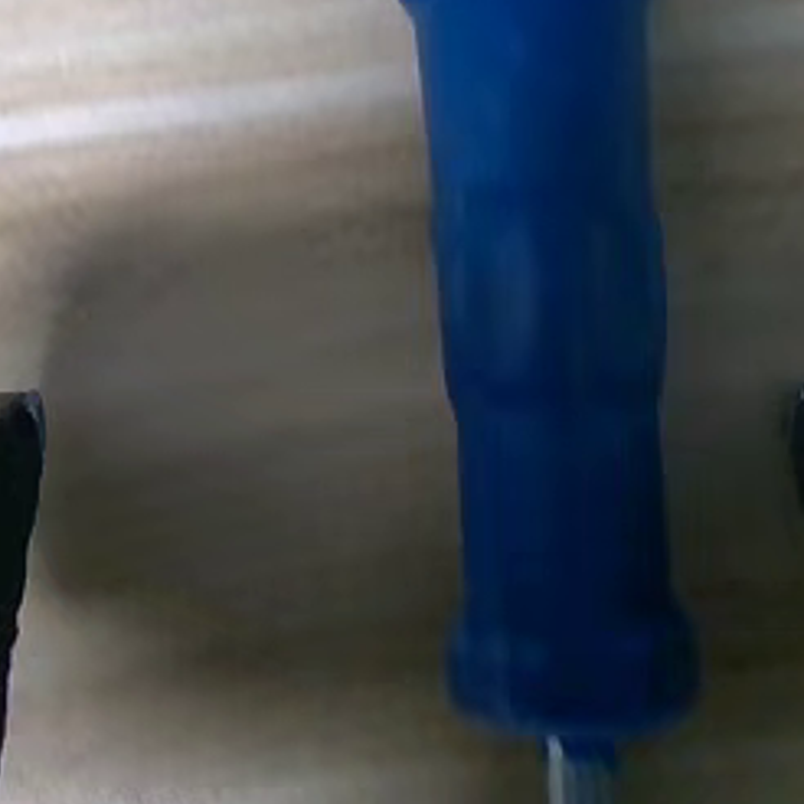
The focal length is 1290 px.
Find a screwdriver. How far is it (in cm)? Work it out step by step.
Position in the image: (540, 187)
Edges: (442, 348), (664, 336)
Size in pixels = sqrt((664 - 442)^2 + (348 - 336)^2) = 222 px
True size: about 1.7 cm
Depth = focal length * true size / size in pixels = 1290 * 1.7 / 222 = 9.9 cm
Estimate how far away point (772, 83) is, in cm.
10.7
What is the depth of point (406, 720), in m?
0.103
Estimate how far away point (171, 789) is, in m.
0.103
